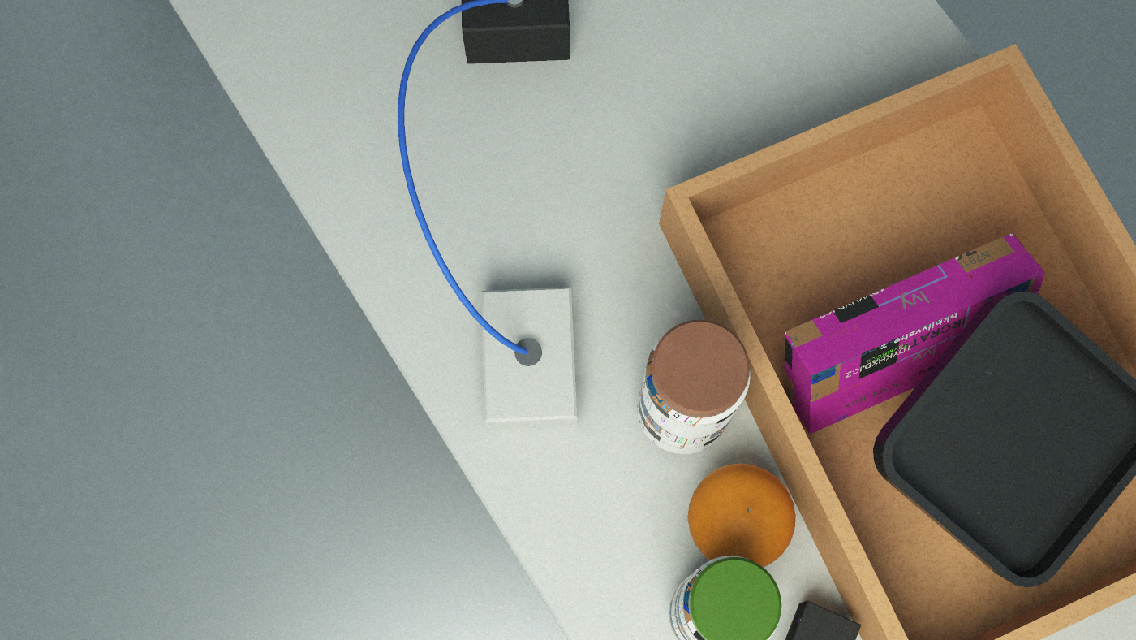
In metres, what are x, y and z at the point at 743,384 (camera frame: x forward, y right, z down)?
(0.837, 0.116, 0.043)

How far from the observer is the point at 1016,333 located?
887mm

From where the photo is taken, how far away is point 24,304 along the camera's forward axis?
1.78 metres

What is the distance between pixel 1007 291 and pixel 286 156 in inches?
22.48

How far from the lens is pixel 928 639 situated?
0.93 metres

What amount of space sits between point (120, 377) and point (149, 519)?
20.4 cm

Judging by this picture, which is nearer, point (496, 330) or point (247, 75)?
point (496, 330)

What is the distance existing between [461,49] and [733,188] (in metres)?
0.27

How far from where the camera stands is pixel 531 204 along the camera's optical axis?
3.367 ft

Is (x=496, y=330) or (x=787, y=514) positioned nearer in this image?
(x=787, y=514)

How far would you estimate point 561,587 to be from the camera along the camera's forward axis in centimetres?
94.3

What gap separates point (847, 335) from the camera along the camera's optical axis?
2.953 ft

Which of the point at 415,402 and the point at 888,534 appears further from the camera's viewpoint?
the point at 415,402

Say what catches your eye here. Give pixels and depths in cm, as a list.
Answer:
- box (896, 332): 89.6 cm
- tray (1015, 438): 89.1 cm

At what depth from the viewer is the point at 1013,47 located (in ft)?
3.22

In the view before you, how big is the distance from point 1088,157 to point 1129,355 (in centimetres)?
95.0

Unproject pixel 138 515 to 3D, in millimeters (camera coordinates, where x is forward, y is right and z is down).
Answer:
(1696, -576, 262)

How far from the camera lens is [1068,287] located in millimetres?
1004
